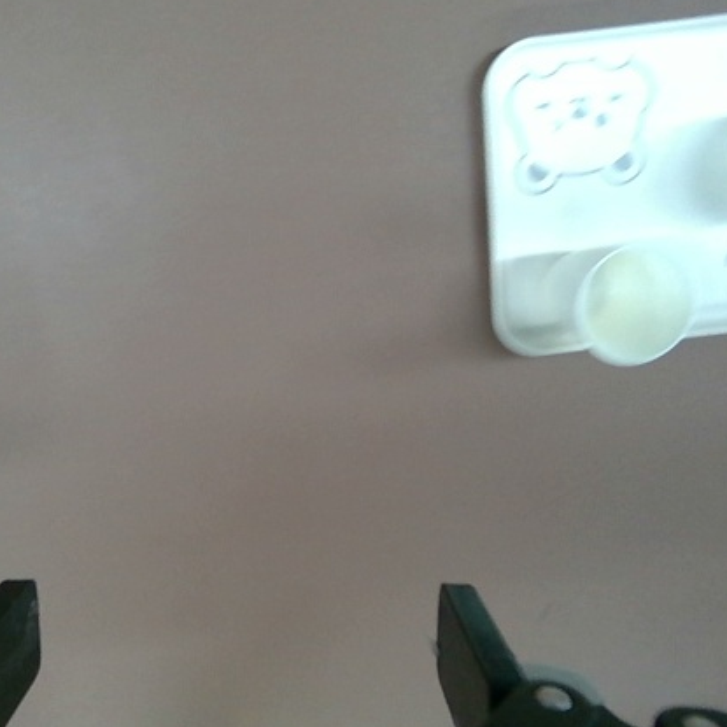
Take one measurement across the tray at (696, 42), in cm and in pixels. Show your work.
True span ≈ 22.7 cm
Edge pixels: (657, 23), (670, 349)
Span in pixels = √((670 − 657)² + (349 − 23)²) = 326 px
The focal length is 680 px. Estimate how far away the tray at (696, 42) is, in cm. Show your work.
Distance from the camera = focal length × true span / span in pixels = 680 × 22.7 / 326 = 47.3 cm
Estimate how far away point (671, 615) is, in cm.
57.3
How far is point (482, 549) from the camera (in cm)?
55.6
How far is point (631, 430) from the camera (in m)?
0.535
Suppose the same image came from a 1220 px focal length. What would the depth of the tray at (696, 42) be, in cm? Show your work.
Distance from the camera = focal length × true span / span in pixels = 1220 × 22.7 / 326 = 85.0 cm
